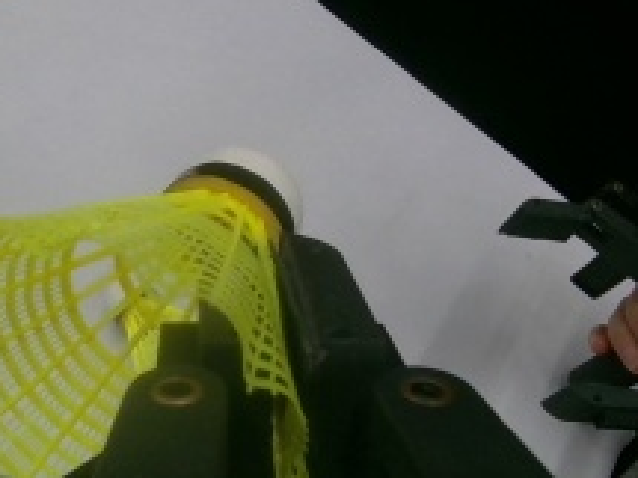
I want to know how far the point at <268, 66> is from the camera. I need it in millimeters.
That's 489 mm.
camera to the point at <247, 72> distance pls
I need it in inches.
About 18.7 in from the camera.
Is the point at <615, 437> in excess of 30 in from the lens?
No.
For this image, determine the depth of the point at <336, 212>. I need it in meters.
I'd estimate 0.439 m.
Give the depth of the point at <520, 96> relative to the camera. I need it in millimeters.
Roughly 889 mm.
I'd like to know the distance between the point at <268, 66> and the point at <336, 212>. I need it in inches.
That's roughly 5.2 in.
